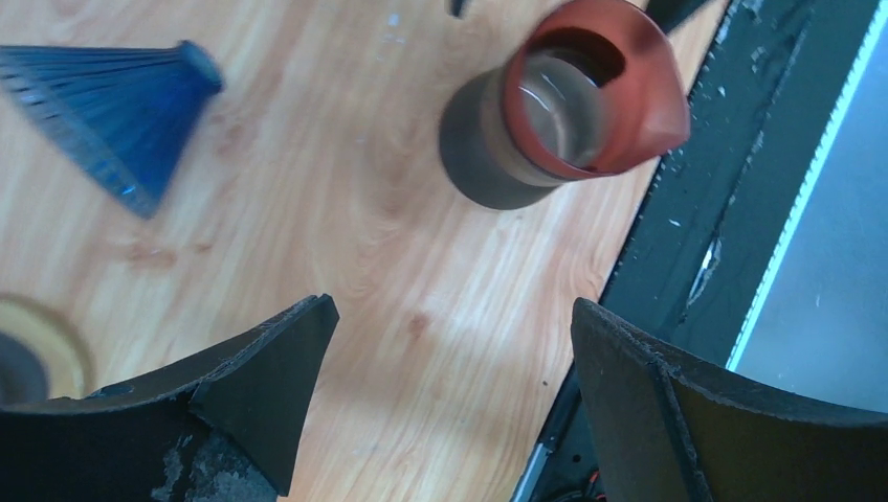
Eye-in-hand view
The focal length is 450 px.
### From the jaws, how far left or right is the small dark blue ribbed cone?
152 millimeters to the left.

### Along the gripper's forward direction, how far do the fingertips have left to the small dark blue ribbed cone?
100 millimeters.

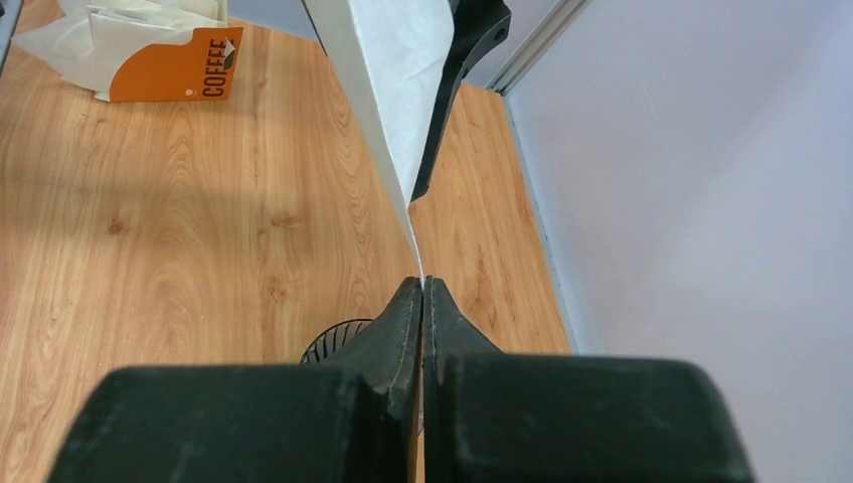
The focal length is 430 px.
### From the jaws, how far left or right is the paper at 386,37?
7 millimeters to the left.

### Along the gripper's forward direction, how far do the fingertips have left to the paper at 386,37?
76 millimeters.

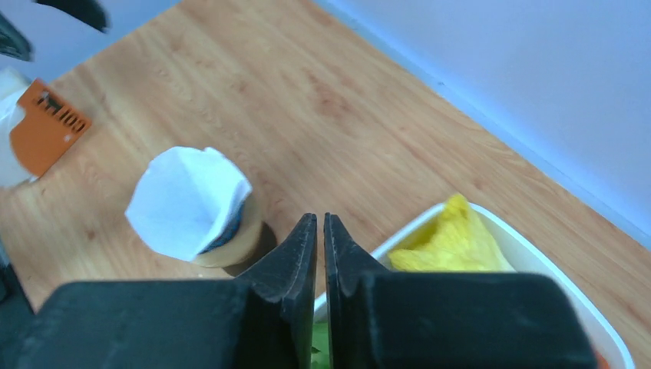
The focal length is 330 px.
### From the jaws, how far left or right is the paper at 193,188?
126 millimeters to the left.

### Along the gripper's forward direction, how far do the fingertips have left to the paper at 193,188?
127 millimeters.

